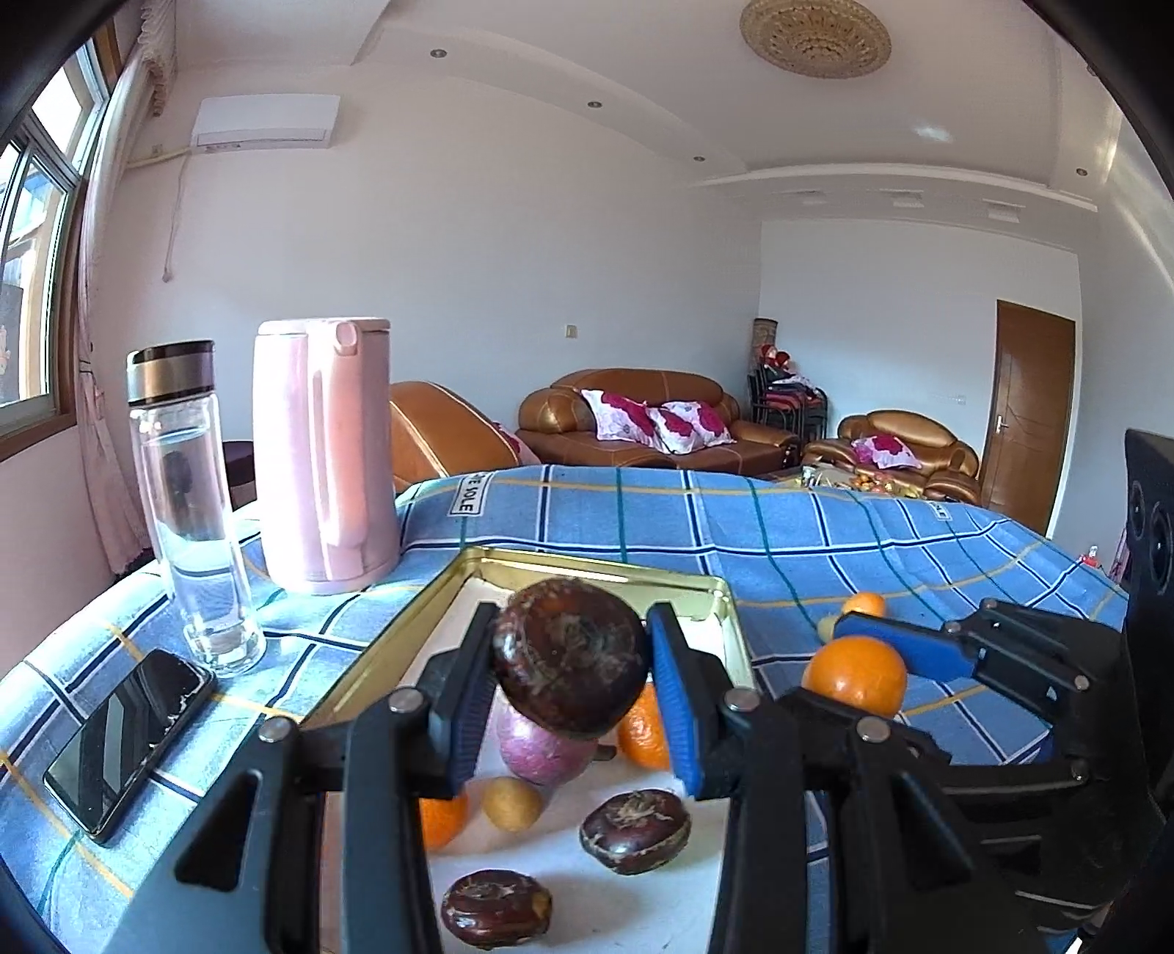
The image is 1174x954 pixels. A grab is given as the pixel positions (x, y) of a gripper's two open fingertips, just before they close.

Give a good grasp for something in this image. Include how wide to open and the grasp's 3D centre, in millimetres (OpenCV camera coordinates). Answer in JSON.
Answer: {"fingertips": [[555, 823], [707, 852]], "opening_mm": 67, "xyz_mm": [24, 142, 148]}

